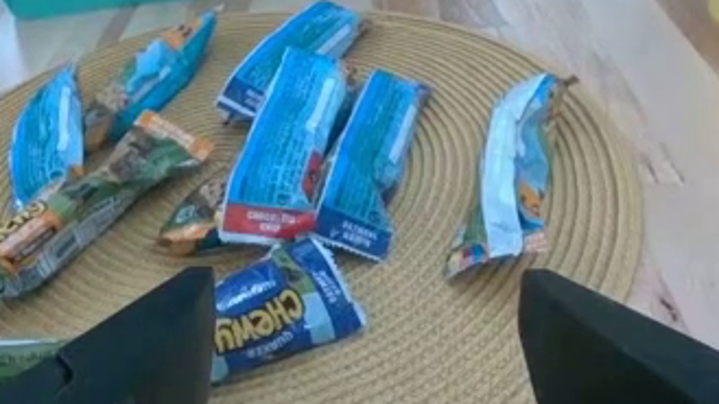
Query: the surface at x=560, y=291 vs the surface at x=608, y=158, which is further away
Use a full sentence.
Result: Looking at the surface at x=560, y=291 and the surface at x=608, y=158, the one further back is the surface at x=608, y=158.
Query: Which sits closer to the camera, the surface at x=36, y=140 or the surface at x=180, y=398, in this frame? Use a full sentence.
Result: Of the two, the surface at x=36, y=140 and the surface at x=180, y=398, the one nearest the camera is the surface at x=180, y=398.
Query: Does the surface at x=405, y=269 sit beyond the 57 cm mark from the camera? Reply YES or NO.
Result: NO
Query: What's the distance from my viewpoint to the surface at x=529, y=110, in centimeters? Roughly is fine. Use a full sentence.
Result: Looking through the camera, the surface at x=529, y=110 is about 31 cm away.
